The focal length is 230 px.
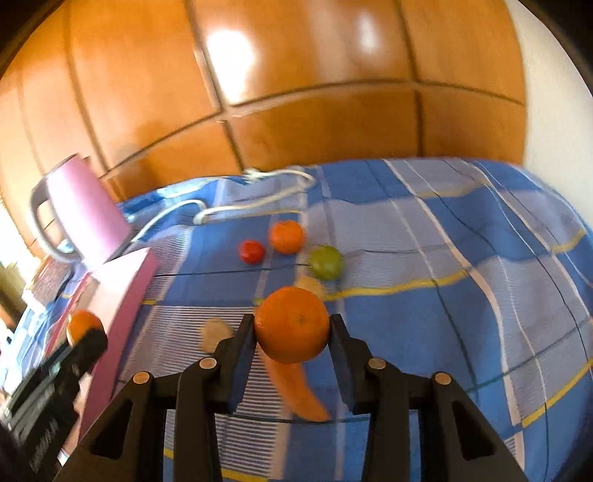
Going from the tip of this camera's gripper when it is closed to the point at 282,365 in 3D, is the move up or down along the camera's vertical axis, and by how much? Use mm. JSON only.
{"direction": "down", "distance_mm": 34}

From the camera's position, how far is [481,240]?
18.2 cm

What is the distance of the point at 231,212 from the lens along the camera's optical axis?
34.4 centimetres

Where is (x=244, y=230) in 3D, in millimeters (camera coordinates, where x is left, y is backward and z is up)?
(65, -308, 40)

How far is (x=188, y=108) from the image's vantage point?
14.18 inches

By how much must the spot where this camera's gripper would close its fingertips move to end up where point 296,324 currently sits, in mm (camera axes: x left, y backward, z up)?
(-1, 27, 6)

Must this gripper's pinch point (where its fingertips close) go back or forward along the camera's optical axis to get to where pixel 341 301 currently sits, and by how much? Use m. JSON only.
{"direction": "forward", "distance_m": 0.063}

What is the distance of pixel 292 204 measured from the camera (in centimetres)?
33.3

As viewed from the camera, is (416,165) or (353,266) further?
(416,165)

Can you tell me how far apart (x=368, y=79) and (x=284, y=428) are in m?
0.511

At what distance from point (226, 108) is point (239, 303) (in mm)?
384

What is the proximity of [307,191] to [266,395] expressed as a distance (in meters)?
0.293

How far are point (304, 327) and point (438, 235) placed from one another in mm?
211

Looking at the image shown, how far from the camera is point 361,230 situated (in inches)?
10.06

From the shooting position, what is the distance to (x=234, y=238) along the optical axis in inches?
11.80

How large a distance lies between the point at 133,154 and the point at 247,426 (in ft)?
1.957

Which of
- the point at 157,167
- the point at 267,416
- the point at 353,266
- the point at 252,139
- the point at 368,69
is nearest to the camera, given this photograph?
the point at 267,416

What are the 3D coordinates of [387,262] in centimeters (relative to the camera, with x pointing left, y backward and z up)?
(-9.5, -21.3, -0.4)

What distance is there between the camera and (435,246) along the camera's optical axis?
211 millimetres

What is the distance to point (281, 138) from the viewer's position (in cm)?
40.9

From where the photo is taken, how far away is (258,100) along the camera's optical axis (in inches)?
14.15

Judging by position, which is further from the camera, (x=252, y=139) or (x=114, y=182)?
(x=114, y=182)

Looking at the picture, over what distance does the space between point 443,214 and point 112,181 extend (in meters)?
0.748

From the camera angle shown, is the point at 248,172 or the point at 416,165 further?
the point at 248,172

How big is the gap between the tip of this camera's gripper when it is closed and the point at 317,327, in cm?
2.8

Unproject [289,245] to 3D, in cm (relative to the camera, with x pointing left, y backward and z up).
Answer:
(0.3, -24.5, 1.4)

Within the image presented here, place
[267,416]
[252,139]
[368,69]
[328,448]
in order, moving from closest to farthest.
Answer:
[328,448] → [267,416] → [368,69] → [252,139]
